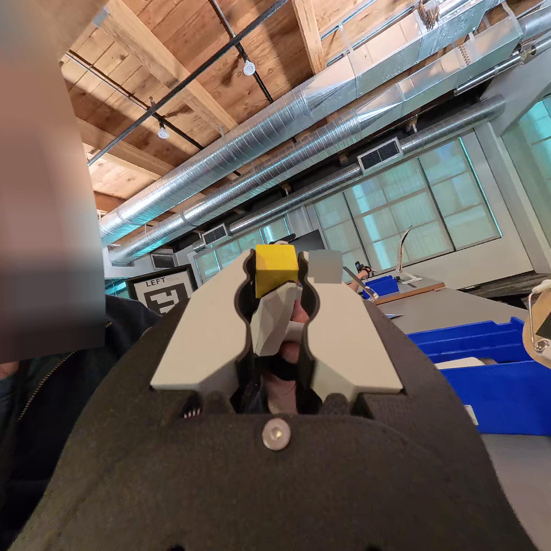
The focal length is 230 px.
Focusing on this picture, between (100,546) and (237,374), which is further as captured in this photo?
(237,374)

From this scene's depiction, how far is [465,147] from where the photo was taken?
433.3 cm

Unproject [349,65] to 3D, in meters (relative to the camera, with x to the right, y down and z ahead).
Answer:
(0.755, -2.137, 2.353)

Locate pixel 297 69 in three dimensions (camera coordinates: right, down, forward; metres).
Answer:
(0.264, -2.441, 2.741)

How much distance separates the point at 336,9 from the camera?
7.395 feet

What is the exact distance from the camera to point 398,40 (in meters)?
2.203

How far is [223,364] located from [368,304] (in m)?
0.059

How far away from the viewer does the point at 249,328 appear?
80mm

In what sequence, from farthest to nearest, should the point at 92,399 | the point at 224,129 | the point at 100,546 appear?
the point at 224,129 > the point at 92,399 > the point at 100,546

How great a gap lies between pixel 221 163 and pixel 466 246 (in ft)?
15.192

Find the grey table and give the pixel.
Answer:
(447, 304)

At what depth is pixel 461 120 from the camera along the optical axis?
3.724 metres

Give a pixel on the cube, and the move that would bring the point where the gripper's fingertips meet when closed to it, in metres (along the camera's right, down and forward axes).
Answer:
(275, 269), offset (0.000, 0.012, -0.021)

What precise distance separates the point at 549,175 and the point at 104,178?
6.906 metres

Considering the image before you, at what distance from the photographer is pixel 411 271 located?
4.686 metres

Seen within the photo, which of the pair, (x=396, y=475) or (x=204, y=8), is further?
(x=204, y=8)

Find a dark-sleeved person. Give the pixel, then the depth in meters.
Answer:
[59,387], 0.283 meters

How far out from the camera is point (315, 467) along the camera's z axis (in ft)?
0.147

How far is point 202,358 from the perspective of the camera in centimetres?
7.0

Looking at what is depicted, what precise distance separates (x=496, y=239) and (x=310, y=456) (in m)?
5.763
